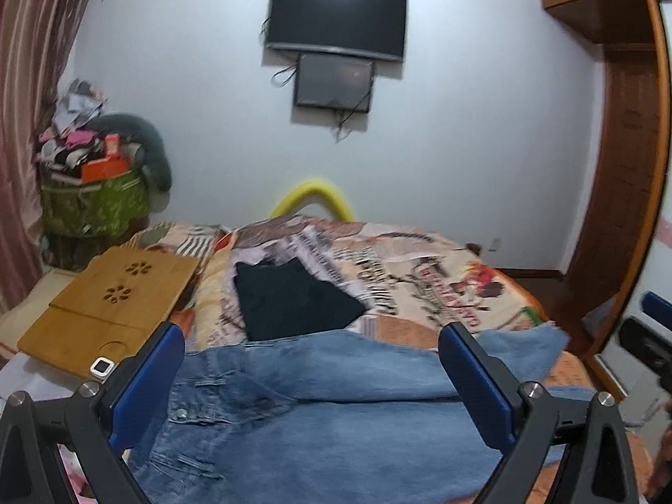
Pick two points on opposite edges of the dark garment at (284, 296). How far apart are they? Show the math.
True size ≈ 22.3 cm
Edge pixels: (238, 303), (340, 289)
Apparent size = √((340 − 238)² + (303 − 289)²) = 103 px
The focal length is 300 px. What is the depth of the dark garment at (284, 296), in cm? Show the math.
Depth = focal length × true size ÷ apparent size = 300 × 22.3 ÷ 103 = 65.0 cm
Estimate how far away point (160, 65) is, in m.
1.388
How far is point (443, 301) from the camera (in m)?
0.707
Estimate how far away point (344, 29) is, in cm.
129.9
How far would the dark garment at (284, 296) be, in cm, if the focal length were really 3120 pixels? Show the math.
Depth = focal length × true size ÷ apparent size = 3120 × 22.3 ÷ 103 = 675.5 cm
